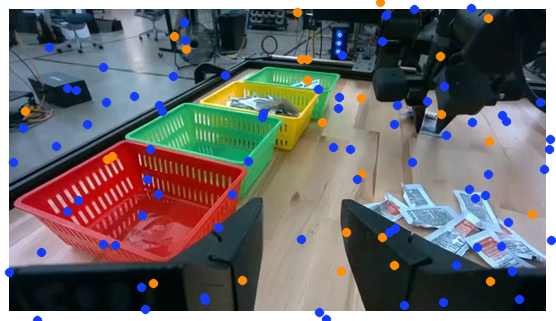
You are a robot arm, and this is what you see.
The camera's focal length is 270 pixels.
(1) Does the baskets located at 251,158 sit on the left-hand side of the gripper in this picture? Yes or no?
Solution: Yes
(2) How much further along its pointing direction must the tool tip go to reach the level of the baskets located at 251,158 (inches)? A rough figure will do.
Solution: 7
